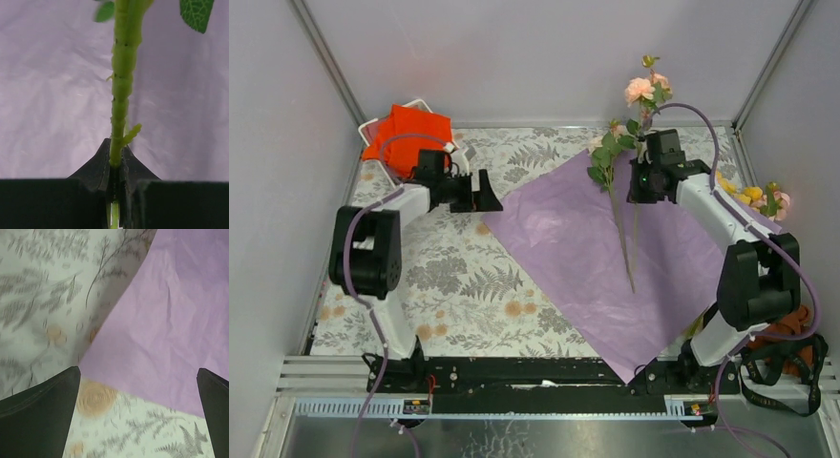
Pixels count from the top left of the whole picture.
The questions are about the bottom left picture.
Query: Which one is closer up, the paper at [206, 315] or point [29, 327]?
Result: Looks like point [29, 327].
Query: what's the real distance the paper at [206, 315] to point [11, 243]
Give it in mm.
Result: Estimated: 212 millimetres.
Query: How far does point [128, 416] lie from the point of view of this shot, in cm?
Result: Point [128, 416] sits about 21.5 centimetres away.
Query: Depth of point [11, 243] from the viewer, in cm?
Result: Roughly 15.4 centimetres.
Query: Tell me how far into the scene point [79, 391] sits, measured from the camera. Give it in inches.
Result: 7.4 inches.
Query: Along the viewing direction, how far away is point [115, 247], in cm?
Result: 18.6 centimetres, roughly.
